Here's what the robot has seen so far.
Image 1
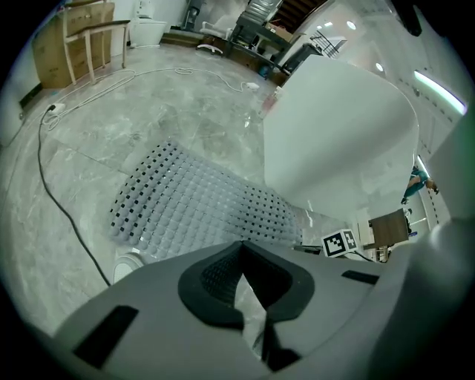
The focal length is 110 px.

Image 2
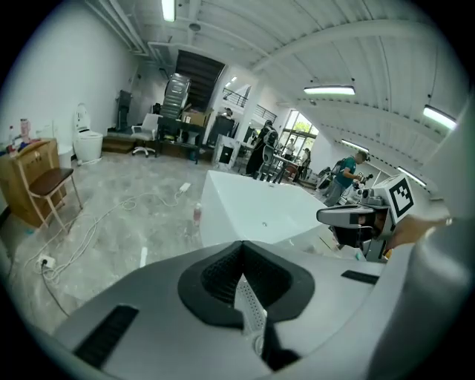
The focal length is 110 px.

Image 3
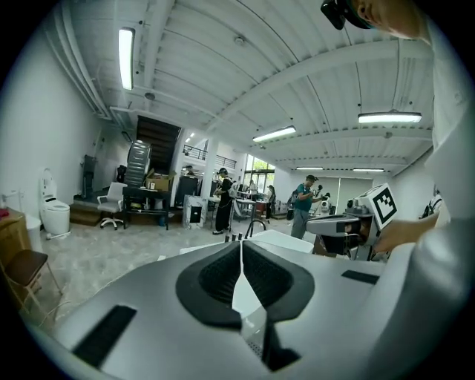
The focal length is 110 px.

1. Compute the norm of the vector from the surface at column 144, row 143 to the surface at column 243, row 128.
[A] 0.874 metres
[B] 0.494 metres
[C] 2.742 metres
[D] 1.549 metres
C
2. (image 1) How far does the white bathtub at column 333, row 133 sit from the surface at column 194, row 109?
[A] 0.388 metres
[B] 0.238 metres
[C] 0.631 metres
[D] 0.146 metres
C
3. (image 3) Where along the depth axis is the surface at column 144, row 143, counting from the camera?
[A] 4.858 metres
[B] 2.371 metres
B
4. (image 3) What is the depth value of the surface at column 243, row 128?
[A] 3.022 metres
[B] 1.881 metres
A
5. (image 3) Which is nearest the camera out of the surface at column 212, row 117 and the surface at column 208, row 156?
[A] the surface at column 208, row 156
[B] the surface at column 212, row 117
B
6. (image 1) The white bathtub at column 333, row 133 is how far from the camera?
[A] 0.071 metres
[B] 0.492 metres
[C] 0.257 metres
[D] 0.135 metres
C
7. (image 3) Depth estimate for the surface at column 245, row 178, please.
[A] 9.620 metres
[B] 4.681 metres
B
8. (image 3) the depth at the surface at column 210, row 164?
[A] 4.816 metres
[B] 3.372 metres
B
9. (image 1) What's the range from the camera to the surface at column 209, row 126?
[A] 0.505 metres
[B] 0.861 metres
A
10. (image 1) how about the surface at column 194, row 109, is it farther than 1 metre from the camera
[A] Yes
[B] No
B
